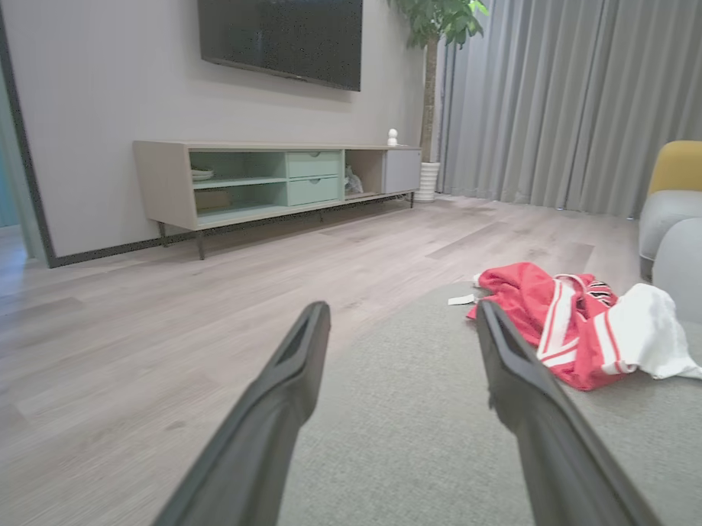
Query: Which has the lower depth value, the spot at pixel [139, 350] or the spot at pixel [590, 62]?
Result: the spot at pixel [139, 350]
Query: Need the farther of the spot at pixel [344, 13] and the spot at pixel [114, 143] from the camera.
Result: the spot at pixel [344, 13]
Query: Which of these is closer to the viewer: the spot at pixel [539, 17] or the spot at pixel [94, 41]?
Result: the spot at pixel [94, 41]
Query: Report the depth value at the spot at pixel [185, 147]. Give it in metres.
Result: 1.6 metres
Query: For the log: distance between the spot at pixel [185, 147] and the spot at pixel [114, 143] (metres)?
Result: 0.4 metres
Query: Between the spot at pixel [94, 41] and the spot at pixel [539, 17], how far is it (metres)?
Result: 3.4 metres
Query: What's the length of the vector from the spot at pixel [590, 62] to the spot at pixel [139, 350] (metres)?
Result: 3.8 metres
